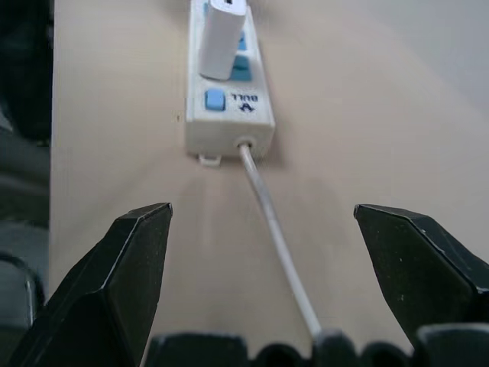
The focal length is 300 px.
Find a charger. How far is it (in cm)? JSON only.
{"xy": [224, 34], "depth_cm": 18.6}
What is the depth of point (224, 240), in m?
0.191
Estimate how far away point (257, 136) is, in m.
0.204
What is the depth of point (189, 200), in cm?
20.4
